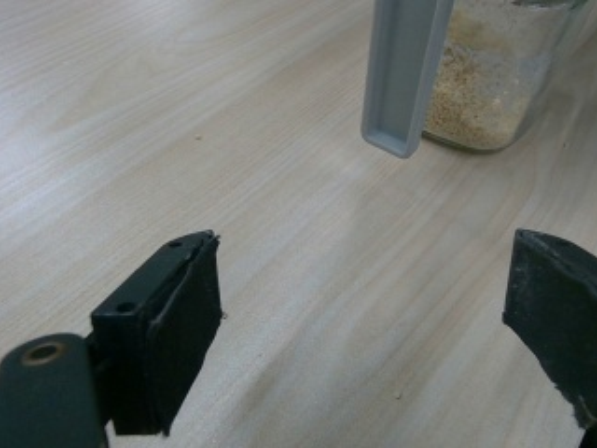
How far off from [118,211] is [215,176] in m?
0.041

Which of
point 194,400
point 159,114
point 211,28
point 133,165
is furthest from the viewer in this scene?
point 211,28

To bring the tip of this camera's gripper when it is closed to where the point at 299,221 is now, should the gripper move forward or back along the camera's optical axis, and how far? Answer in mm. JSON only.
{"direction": "forward", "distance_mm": 48}

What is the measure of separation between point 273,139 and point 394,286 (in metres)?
0.091

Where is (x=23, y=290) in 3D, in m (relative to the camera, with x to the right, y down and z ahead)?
(-0.097, 0.023, 0.151)

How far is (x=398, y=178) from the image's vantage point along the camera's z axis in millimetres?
170

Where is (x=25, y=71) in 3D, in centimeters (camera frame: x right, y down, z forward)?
(-15.0, -8.4, 23.5)

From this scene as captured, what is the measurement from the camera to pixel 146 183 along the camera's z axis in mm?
178

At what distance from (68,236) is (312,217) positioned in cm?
9.5

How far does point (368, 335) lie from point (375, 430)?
0.093ft

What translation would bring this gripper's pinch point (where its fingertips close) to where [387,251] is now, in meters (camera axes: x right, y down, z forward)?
(0.014, 0.003, 0.037)

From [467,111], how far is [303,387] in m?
0.121

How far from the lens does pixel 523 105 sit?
0.153 meters

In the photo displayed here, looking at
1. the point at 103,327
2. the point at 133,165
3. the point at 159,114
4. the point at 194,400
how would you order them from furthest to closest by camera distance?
the point at 159,114 → the point at 133,165 → the point at 194,400 → the point at 103,327

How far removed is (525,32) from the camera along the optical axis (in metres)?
0.127

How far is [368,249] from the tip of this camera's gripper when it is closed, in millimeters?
39

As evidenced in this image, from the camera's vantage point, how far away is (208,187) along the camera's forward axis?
0.571ft

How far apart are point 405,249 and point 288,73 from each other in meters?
0.124

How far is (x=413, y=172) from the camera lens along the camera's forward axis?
17.1cm

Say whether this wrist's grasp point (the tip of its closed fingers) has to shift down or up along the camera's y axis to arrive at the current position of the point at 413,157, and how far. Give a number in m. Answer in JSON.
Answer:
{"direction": "up", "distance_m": 0.037}

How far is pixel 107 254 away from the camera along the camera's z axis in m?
0.157

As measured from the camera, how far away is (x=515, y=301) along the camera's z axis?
0.287 feet

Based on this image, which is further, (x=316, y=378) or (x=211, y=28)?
(x=211, y=28)

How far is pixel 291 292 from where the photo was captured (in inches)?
5.60

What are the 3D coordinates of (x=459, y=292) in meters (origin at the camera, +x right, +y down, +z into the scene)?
(0.056, 0.024, 0.137)

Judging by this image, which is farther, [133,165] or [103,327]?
[133,165]

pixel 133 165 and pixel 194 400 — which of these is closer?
pixel 194 400
